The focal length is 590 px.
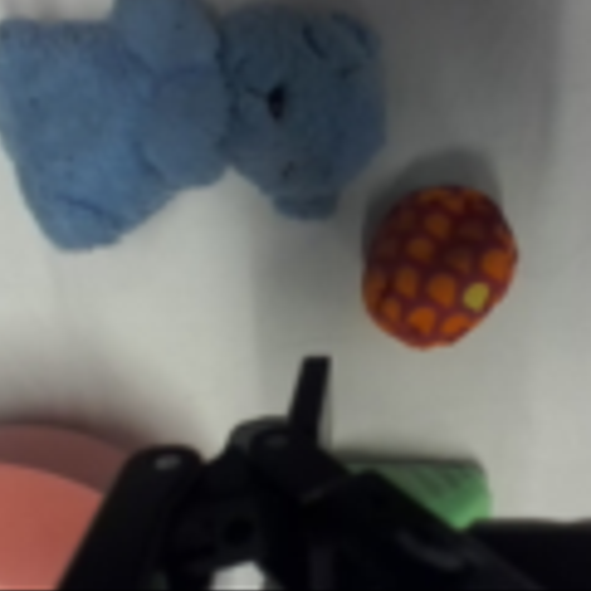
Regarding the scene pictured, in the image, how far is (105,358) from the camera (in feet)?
0.950

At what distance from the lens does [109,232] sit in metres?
0.223

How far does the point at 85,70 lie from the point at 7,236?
98 millimetres

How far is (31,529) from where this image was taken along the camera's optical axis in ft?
1.058

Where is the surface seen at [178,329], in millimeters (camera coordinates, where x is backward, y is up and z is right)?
(-282, -16, -52)

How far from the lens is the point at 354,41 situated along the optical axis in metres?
0.208

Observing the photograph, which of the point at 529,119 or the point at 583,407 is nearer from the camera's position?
the point at 529,119

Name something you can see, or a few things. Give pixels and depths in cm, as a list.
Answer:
- red ball [442, 266]: 21.1 cm

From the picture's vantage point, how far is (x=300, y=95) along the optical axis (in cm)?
19.6

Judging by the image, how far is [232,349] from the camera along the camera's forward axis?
28.3 cm

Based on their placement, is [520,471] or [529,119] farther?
[520,471]

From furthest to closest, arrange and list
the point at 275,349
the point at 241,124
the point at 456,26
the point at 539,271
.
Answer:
1. the point at 275,349
2. the point at 539,271
3. the point at 456,26
4. the point at 241,124

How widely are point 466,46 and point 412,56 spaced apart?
0.022m

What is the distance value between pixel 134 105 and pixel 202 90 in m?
0.026

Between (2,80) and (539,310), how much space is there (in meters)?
0.231

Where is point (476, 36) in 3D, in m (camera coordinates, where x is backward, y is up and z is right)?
(-0.230, 0.105, 0.073)

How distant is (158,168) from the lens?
0.687 ft

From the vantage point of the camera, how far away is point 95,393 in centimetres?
29.6
